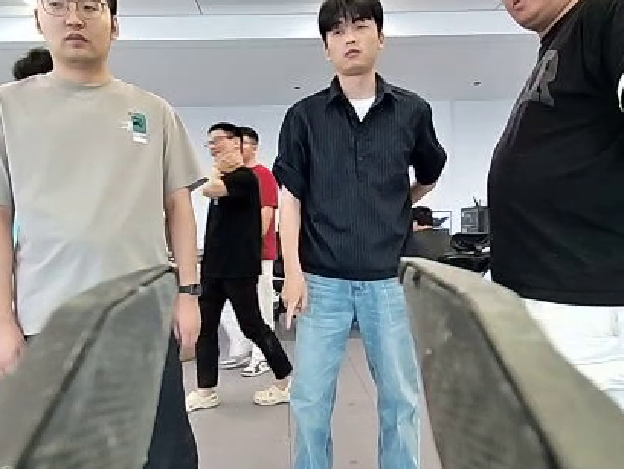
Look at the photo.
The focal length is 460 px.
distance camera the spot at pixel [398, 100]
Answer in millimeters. 1306
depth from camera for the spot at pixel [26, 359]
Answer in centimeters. 6.8
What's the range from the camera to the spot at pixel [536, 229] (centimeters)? 89.0
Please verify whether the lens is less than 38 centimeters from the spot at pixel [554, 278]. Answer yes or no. No.
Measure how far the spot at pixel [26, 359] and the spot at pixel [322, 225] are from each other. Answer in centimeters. 124.1
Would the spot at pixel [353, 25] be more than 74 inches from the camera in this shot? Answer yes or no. No.
